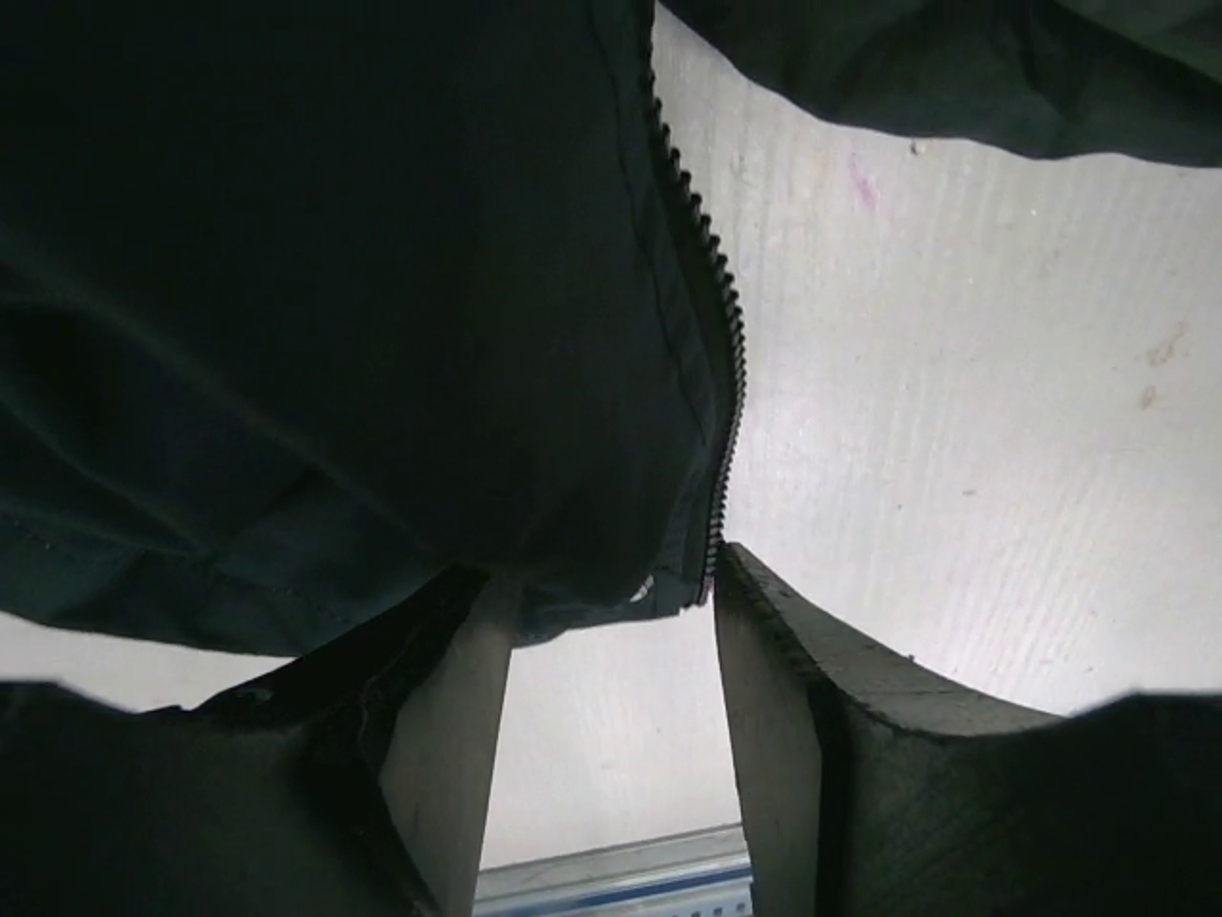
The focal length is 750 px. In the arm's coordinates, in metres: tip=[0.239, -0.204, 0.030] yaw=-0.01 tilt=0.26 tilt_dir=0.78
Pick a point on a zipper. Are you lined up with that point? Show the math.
Zipper: at (684, 205)
Spot straight below the gripper: (612, 556)
Error right in the picture ≈ 0.013 m
Error up in the picture ≈ 0.065 m
Picture right, in the arm's axes = (cos(yaw), sin(yaw)) = (cos(-0.01), sin(-0.01)) = (1.000, -0.010)
Picture up, in the arm's axes = (-sin(yaw), cos(yaw)) = (0.010, 1.000)
Move = error right * picture right + error up * picture up = 0.013 * (1.000, -0.010) + 0.065 * (0.010, 1.000) = (0.014, 0.065) m
New position = tip + move = (0.239, -0.204) + (0.014, 0.065) = (0.253, -0.139) m
Length of the move = sqrt(0.014^2 + 0.065^2) = 0.066 m
Lined up (within 0.02 m)? 0.066 >= 0.02, so no
